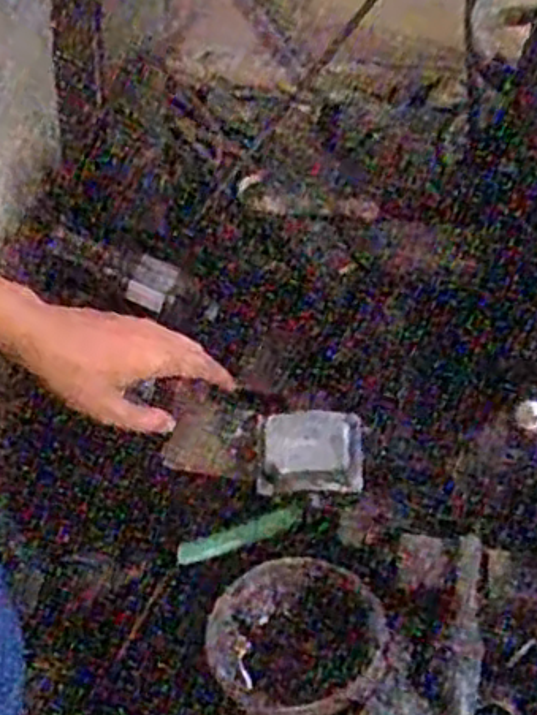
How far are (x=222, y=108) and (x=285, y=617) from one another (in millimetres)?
1215

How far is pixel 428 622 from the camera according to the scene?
65.1 cm

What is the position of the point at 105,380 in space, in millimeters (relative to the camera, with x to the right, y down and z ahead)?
(-107, 16, 609)

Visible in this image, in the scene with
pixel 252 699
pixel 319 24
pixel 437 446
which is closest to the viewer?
pixel 252 699

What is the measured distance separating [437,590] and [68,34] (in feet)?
3.830

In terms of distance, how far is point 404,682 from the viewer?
629 mm

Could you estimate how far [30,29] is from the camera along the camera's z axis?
146.4 cm

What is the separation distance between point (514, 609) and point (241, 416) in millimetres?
272

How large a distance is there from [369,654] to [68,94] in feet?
3.921

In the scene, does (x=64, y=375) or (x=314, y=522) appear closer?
(x=64, y=375)

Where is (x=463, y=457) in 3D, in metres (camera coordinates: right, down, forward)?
(0.152, 0.079, 0.734)

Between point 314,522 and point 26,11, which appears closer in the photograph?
point 314,522

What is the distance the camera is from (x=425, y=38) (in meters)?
1.435

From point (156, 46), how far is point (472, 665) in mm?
1339

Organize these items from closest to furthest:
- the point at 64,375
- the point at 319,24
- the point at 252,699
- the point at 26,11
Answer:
the point at 64,375, the point at 252,699, the point at 26,11, the point at 319,24

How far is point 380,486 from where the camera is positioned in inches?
29.65

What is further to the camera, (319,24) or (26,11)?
(319,24)

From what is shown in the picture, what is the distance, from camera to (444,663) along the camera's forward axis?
0.625m

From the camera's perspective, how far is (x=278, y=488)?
0.769 meters

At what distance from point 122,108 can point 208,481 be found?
1.006 m

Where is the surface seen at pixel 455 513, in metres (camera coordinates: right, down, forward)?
(0.140, 0.118, 0.701)

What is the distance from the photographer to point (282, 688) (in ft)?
2.146

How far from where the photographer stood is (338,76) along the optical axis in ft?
5.273
